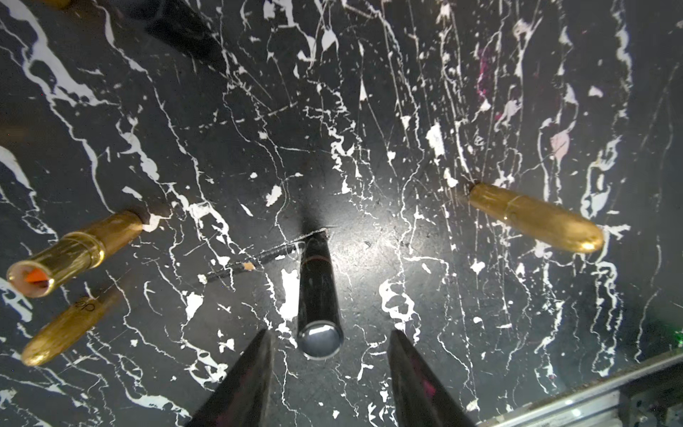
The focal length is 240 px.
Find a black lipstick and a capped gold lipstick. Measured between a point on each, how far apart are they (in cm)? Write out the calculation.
Black lipstick: at (319, 292), depth ≈ 11.3 cm
Capped gold lipstick: at (535, 218), depth ≈ 12.3 cm
Offset in the image plane ≈ 11.6 cm
Depth offset = 12.3 − 11.3 = 1.0 cm
Total distance = √(offset in the image plane² + depth offset²) = √(11.6² + 1.0²) = 11.6 cm
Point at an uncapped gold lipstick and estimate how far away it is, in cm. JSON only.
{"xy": [67, 255], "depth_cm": 11.0}
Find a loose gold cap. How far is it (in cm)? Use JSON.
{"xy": [67, 329], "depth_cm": 14.7}
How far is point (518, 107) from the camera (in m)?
0.156
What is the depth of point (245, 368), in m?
0.069
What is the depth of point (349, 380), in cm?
21.3
